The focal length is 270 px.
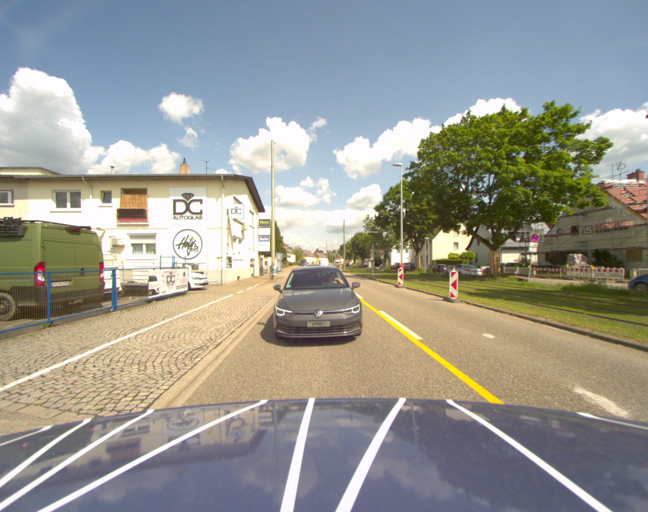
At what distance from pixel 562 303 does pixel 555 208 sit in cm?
1852

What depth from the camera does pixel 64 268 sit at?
276 inches

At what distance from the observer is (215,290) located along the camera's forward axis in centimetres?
1541

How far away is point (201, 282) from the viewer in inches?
555

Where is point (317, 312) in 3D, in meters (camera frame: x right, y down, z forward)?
(-0.13, 1.02, 4.83)

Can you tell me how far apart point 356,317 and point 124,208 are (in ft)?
61.7

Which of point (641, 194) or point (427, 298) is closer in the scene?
point (427, 298)

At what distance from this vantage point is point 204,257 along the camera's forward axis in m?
17.5

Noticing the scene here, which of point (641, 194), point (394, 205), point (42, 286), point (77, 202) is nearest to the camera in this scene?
point (42, 286)

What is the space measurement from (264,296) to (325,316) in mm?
8907

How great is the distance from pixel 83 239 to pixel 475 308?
12.8m

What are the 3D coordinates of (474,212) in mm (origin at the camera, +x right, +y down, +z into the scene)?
(14206, -4021, 26387)

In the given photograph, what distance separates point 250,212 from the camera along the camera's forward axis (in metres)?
25.1

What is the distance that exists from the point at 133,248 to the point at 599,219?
140 feet

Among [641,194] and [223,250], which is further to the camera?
[641,194]

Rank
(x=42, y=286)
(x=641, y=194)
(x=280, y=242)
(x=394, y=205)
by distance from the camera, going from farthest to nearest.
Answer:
(x=280, y=242), (x=394, y=205), (x=641, y=194), (x=42, y=286)

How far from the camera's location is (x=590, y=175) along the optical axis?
66.3 ft

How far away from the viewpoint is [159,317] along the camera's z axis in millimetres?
7725

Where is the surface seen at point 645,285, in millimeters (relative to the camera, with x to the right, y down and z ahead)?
(14890, 1411, 13182)

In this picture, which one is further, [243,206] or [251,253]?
[251,253]

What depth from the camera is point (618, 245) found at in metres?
27.0

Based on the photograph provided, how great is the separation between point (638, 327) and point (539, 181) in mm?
15012

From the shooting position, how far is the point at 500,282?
66.5 ft
